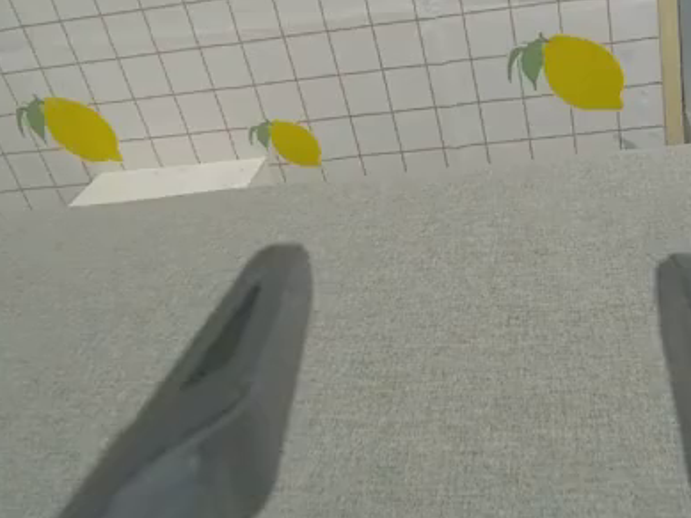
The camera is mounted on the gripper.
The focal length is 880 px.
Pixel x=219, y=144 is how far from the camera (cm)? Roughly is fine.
That's 105 centimeters.

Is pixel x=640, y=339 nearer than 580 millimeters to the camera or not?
Yes.

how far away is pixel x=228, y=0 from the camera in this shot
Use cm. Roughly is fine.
It's roughly 94 centimeters from the lens.

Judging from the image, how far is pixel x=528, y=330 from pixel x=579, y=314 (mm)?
roughly 19 millimeters

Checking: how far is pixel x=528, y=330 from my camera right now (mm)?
Close to 304 millimeters.

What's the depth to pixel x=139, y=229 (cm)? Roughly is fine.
That's 45 centimeters.

